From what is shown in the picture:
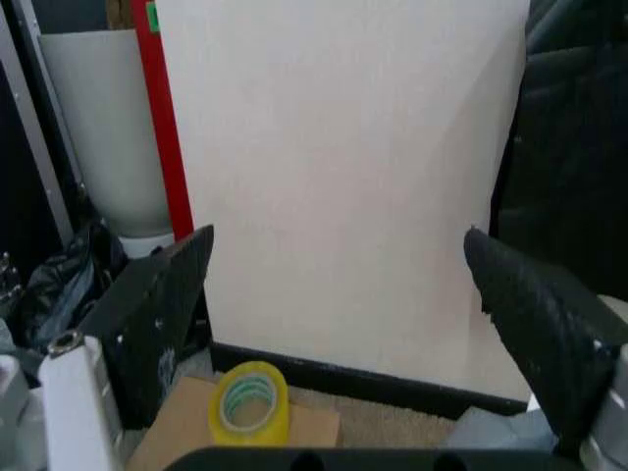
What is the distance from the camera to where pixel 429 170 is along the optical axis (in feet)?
1.419

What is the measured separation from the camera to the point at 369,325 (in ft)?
1.785

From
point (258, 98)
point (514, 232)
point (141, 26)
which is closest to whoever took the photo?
point (514, 232)

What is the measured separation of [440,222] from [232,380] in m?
0.373

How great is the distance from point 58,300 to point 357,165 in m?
0.728

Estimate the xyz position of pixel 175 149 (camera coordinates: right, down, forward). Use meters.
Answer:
(-0.287, -0.143, 0.657)

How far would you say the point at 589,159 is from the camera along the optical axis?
1.119 ft

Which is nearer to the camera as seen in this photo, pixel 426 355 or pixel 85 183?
pixel 426 355

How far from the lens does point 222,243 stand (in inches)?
22.32

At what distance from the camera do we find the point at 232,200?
532mm

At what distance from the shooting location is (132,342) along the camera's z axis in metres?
0.076

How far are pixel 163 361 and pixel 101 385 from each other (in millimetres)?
22

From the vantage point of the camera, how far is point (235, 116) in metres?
0.479

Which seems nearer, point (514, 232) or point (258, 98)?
point (514, 232)

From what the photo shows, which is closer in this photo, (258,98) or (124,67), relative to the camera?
(258,98)

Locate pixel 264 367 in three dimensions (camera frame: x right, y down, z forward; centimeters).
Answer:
(-8.1, 15.8, 52.9)

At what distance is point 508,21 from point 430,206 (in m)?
0.185

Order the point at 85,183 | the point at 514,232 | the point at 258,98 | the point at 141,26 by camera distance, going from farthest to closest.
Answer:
the point at 85,183
the point at 141,26
the point at 258,98
the point at 514,232

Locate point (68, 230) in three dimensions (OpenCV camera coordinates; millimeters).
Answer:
(-632, -22, 809)

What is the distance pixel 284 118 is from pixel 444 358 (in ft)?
1.271

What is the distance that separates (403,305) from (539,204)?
0.716ft

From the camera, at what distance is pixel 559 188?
0.355 meters

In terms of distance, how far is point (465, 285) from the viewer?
476mm
